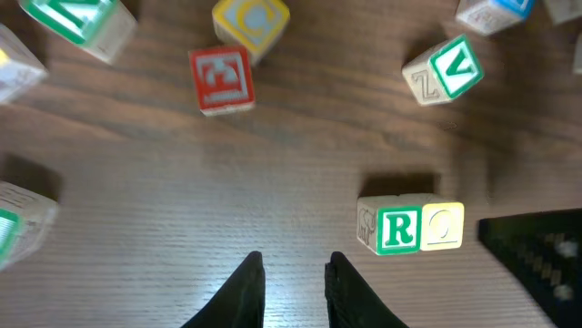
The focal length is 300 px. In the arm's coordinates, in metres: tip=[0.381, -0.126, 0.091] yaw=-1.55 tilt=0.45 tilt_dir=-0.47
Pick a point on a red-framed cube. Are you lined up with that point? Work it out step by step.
Red-framed cube: at (221, 64)
Spot straight below the gripper: (257, 206)
Error right in the image ≈ -0.022 m
Error up in the image ≈ 0.080 m
Image right, in the arm's axes = (cos(yaw), sin(yaw)) = (cos(-1.55), sin(-1.55)) = (0.021, -1.000)
Image up, in the arm's axes = (-sin(yaw), cos(yaw)) = (1.000, 0.021)
Move = error right × image right + error up × image up = -0.022 × (0.021, -1.000) + 0.080 × (1.000, 0.021) = (0.080, 0.024) m
New position = tip + move = (0.381, -0.126) + (0.080, 0.024) = (0.461, -0.102) m
Length of the move = √(0.080² + 0.024²) = 0.084 m
Lined up (within 0.02 m)? 0.084 ≥ 0.02, so no
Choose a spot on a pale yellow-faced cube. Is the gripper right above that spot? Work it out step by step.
Pale yellow-faced cube: at (443, 214)
Spot straight below the gripper: (257, 206)
Error right in the image ≈ 0.114 m
Error up in the image ≈ -0.002 m
Image right, in the arm's axes = (cos(yaw), sin(yaw)) = (cos(-1.55), sin(-1.55)) = (0.021, -1.000)
Image up, in the arm's axes = (-sin(yaw), cos(yaw)) = (1.000, 0.021)
Move = error right × image right + error up × image up = 0.114 × (0.021, -1.000) + (-0.002) × (1.000, 0.021) = (0.000, -0.114) m
New position = tip + move = (0.381, -0.126) + (0.000, -0.114) = (0.381, -0.240) m
Length of the move = √(0.000² + (-0.114)²) = 0.114 m
Lined up (within 0.02 m)? 0.114 ≥ 0.02, so no
